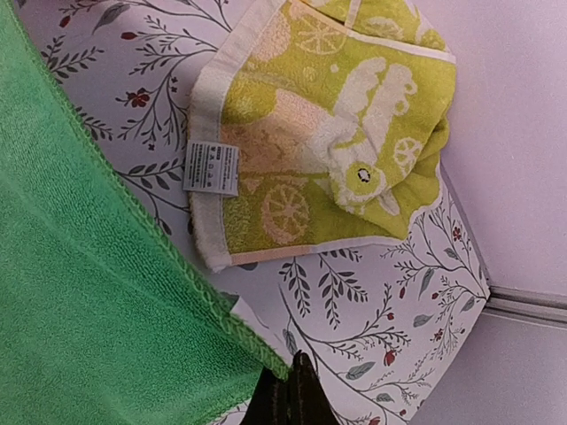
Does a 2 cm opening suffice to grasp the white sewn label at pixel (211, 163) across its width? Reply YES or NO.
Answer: NO.
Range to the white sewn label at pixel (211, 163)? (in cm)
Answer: 17 cm.
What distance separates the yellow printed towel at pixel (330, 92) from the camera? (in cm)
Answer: 22 cm.
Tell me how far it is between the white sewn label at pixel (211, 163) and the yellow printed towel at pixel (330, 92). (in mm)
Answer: 108 mm.
